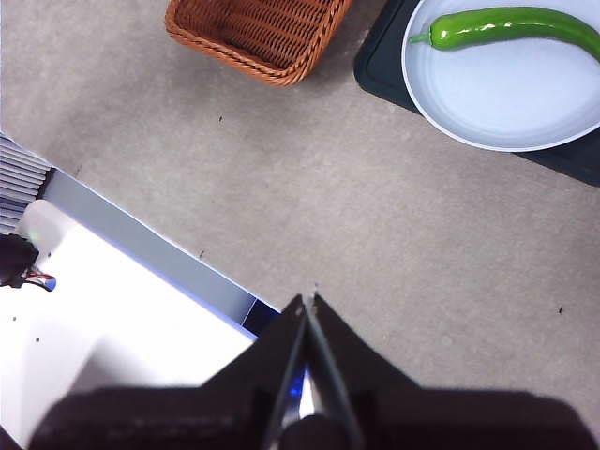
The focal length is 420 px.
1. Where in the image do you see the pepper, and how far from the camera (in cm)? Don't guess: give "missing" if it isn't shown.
[506, 23], 37 centimeters
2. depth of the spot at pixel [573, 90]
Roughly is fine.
That's 37 centimeters.
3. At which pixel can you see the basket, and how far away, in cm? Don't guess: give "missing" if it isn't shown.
[258, 28], 49 centimeters
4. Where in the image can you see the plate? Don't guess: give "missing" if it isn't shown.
[506, 94]
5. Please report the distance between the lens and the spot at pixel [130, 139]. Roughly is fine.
Roughly 53 centimeters.
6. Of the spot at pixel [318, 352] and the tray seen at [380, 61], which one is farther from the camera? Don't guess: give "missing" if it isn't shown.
The tray seen at [380, 61] sits farther back.
